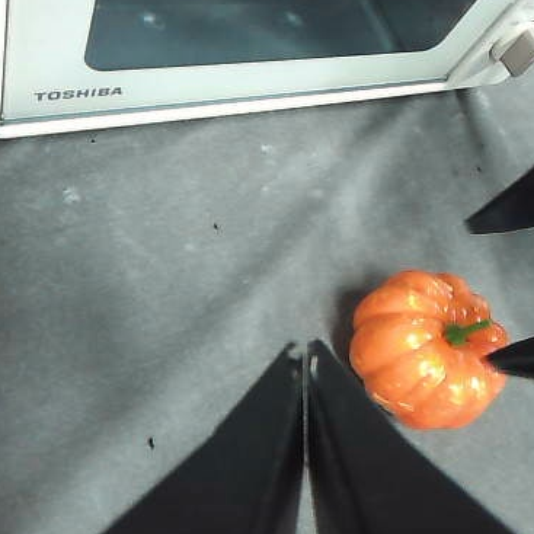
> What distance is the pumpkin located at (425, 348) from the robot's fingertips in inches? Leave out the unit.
8.7
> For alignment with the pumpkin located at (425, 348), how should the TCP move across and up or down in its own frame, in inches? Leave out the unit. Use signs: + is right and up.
(2.3, -4.5)
